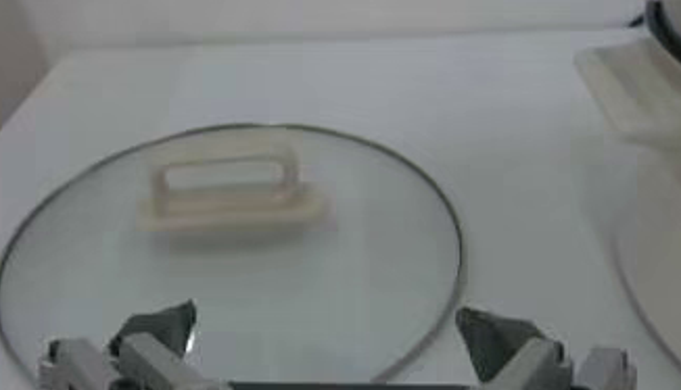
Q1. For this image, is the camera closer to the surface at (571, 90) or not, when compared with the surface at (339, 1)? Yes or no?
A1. Yes.

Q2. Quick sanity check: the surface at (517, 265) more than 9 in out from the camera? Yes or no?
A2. Yes.

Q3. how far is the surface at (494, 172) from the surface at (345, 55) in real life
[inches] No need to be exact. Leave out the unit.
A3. 9

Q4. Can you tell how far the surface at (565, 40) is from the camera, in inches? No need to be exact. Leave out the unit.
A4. 26

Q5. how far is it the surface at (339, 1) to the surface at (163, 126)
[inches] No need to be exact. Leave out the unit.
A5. 9

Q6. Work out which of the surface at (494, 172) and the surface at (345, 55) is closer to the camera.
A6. surface at (494, 172)

